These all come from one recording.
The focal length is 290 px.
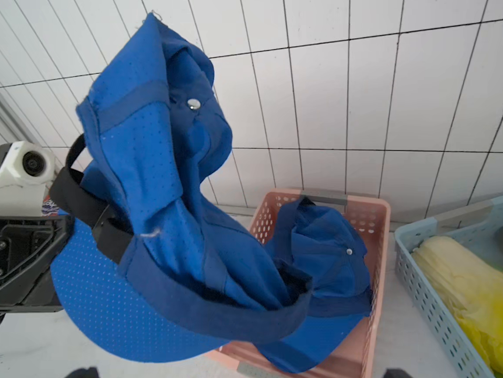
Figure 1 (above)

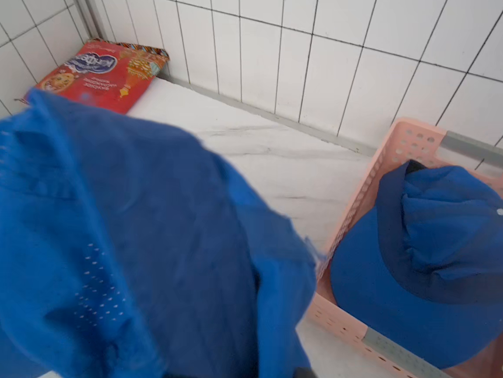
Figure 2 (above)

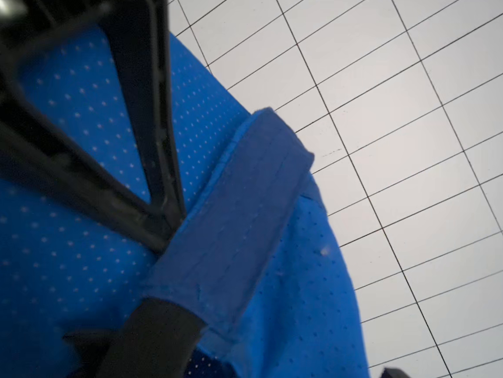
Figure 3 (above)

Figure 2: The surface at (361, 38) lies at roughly 44.8 cm from the camera.
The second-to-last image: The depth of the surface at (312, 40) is 48.6 cm.
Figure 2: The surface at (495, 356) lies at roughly 32.2 cm from the camera.
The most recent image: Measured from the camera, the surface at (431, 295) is 51.3 cm away.
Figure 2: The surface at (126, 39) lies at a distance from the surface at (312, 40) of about 44.9 cm.
